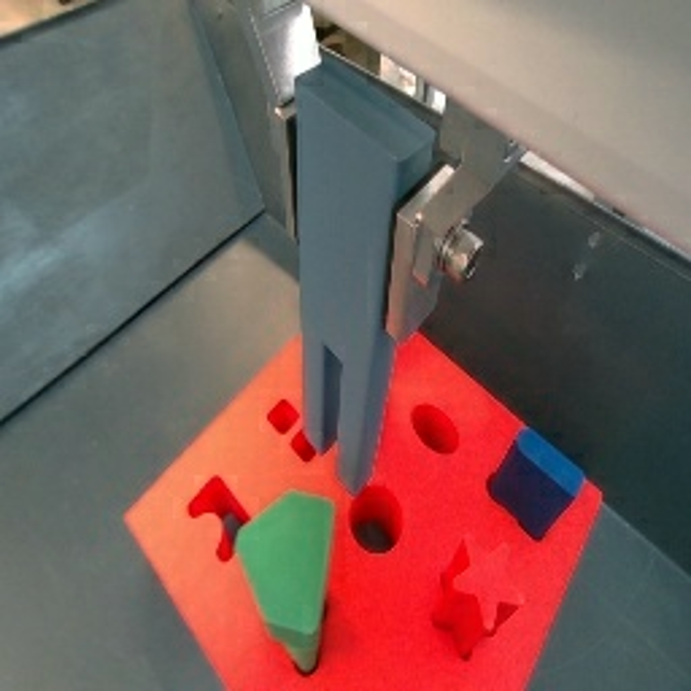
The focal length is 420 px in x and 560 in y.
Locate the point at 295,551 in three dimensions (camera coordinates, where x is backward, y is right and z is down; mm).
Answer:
(-166, -17, 61)

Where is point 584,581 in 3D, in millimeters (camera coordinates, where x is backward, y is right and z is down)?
(-308, 182, 131)

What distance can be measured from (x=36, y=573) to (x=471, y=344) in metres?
0.368

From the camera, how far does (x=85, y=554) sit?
311 millimetres

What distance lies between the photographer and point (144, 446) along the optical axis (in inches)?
13.89

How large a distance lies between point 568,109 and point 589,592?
32.6cm

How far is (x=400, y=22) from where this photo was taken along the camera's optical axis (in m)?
0.082

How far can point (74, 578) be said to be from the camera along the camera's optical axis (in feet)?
0.992

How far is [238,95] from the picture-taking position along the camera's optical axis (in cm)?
46.8

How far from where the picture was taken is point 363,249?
12.6 centimetres

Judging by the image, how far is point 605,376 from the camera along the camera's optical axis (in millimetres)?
309

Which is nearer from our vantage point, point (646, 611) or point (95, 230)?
point (646, 611)

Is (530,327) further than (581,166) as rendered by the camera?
Yes

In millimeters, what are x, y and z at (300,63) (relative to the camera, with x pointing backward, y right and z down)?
(-126, -11, -64)

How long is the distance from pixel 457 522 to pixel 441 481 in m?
0.023

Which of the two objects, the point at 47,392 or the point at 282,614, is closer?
the point at 282,614

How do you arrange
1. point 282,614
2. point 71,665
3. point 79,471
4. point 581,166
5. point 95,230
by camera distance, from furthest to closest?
point 95,230, point 79,471, point 71,665, point 282,614, point 581,166

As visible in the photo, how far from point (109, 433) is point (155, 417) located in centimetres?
3.8

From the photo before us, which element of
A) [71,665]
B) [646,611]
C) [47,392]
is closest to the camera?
[71,665]

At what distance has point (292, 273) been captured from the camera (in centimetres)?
45.3

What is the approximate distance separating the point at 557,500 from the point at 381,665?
0.405 feet

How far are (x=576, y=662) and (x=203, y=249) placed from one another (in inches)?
16.78

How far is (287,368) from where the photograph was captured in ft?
1.090
